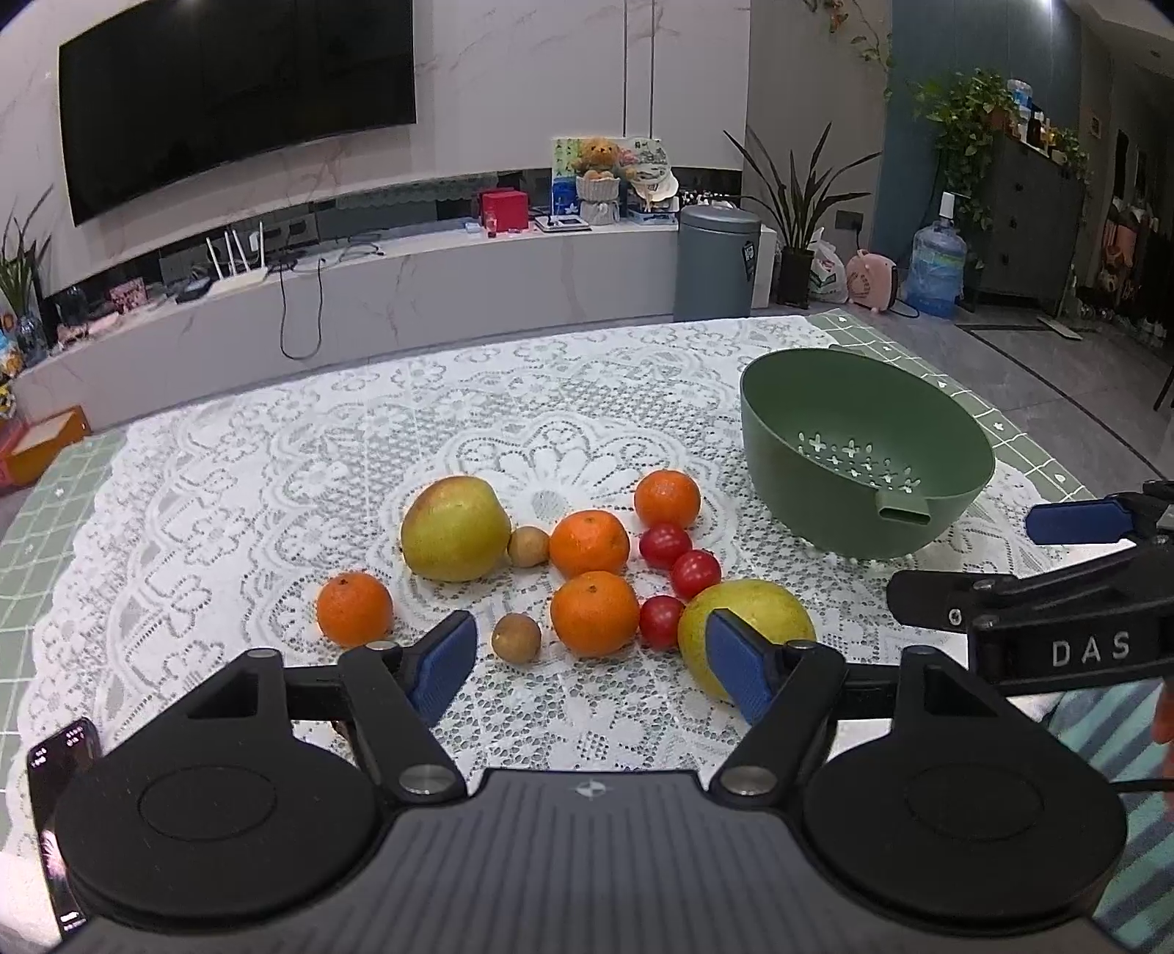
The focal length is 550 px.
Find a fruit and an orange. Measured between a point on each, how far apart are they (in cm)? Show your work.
Fruit: pixel (454, 534), depth: about 30.0 cm
Orange: pixel (593, 607), depth: about 27.3 cm
Gap across the image: about 8.5 cm
Depth gap = 30.0 - 27.3 = 2.7 cm
Total distance = sqrt(gap across the image^2 + depth gap^2) = sqrt(8.5^2 + 2.7^2) = 8.9 cm
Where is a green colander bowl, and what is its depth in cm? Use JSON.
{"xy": [862, 455], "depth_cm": 43.4}
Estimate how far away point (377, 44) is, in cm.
109.7
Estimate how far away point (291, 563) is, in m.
0.335
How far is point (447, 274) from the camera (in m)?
1.487
